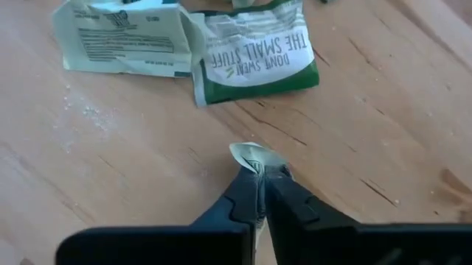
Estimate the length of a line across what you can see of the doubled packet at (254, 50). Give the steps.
Real size ≈ 3.9 cm
Edge pixels: (203, 59), (309, 41)
Size in pixels = √((309 - 203)² + (59 - 41)²) = 108 px
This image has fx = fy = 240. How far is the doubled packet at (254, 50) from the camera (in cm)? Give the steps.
Distance = focal length · real size / size in pixels = 240 · 3.9 / 108 = 8.7 cm
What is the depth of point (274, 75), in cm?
8.8
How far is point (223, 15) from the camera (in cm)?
8.4
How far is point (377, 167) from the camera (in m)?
0.093
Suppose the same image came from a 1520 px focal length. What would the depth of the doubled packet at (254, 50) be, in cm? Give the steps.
Distance = focal length · real size / size in pixels = 1520 · 3.9 / 108 = 54.9 cm
